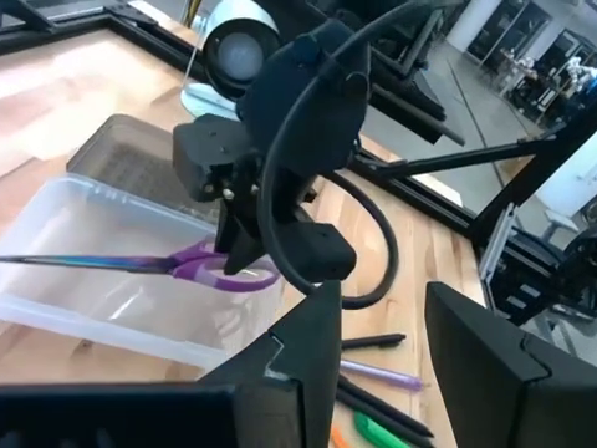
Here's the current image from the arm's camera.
Operator: A lid slides in horizontally and hides the scissors at pixel (197, 263) only after hiding the black pen at pixel (403, 422). From which side of the image does it enter: right or left?
Robot: right
Operator: Poking the black pen at pixel (403, 422) so it moves toward the image's vertical centre line: left or right side?
Robot: right
Operator: Were the scissors at pixel (197, 263) moved across to the gripper's other side, would it appear left of the gripper in the image?
Robot: no
